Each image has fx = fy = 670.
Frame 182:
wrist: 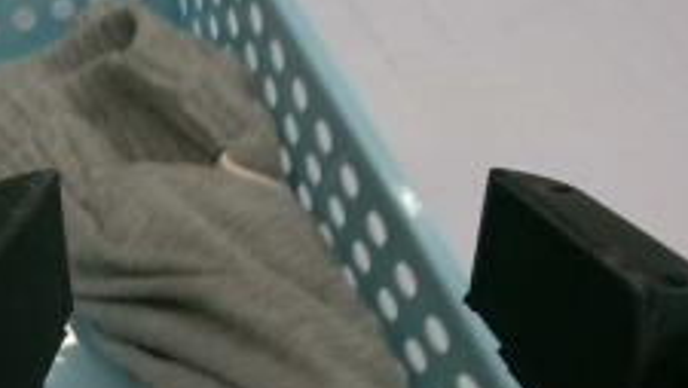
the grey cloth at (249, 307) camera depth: 15.6 cm
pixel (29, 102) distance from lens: 18.0 cm
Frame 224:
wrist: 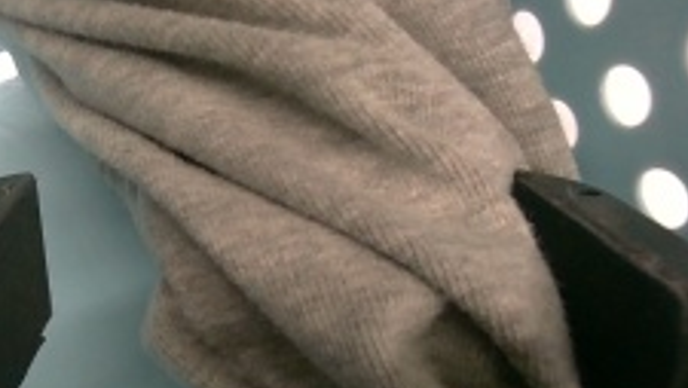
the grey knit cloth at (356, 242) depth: 8.4 cm
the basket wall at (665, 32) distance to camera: 9.2 cm
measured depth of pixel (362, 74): 8.8 cm
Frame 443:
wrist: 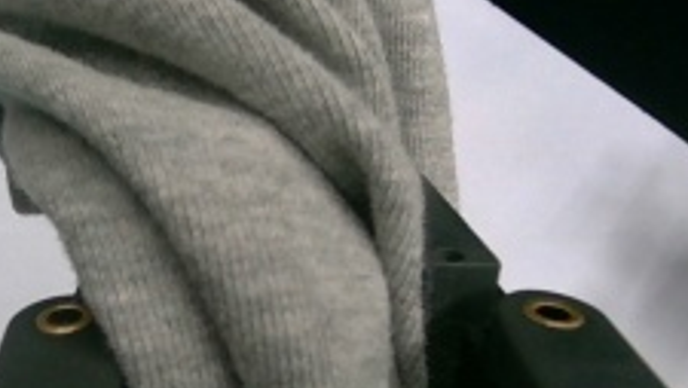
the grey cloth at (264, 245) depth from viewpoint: 7.2 cm
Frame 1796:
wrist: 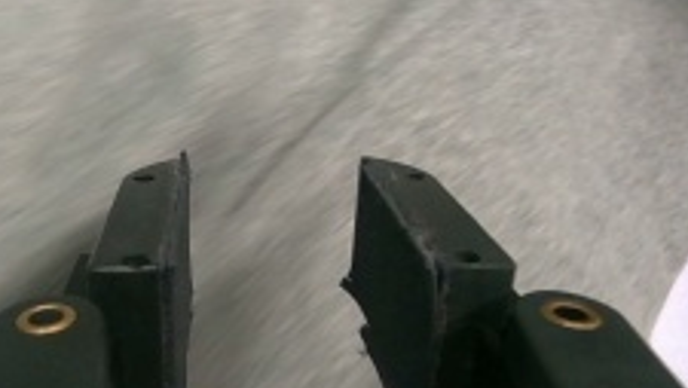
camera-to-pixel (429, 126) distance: 20.3 cm
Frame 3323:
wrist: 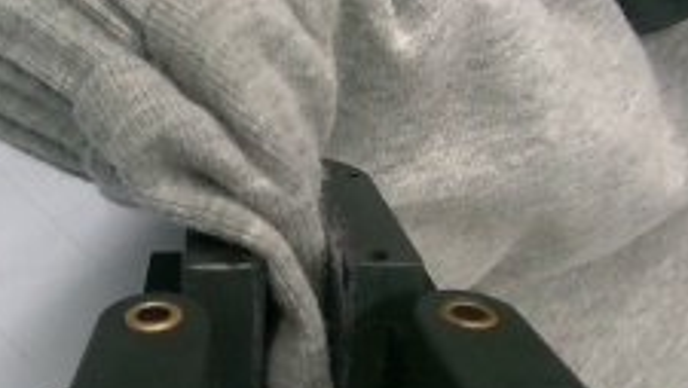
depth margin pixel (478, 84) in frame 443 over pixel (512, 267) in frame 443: 6.6 cm
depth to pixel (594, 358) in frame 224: 8.4 cm
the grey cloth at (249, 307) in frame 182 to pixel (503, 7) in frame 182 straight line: 21.7 cm
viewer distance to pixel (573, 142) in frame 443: 45.6 cm
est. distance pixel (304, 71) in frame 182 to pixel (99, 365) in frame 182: 11.5 cm
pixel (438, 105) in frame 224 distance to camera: 9.0 cm
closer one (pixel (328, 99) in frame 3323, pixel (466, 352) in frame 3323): pixel (466, 352) in frame 3323
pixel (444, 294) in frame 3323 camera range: 8.5 cm
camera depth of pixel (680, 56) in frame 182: 32.0 cm
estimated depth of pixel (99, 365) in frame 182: 20.6 cm
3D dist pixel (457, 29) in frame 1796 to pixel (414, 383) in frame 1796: 16.3 cm
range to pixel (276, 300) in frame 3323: 9.1 cm
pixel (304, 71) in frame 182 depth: 18.3 cm
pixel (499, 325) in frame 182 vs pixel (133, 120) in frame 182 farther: pixel (133, 120) in frame 182
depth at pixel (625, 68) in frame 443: 76.1 cm
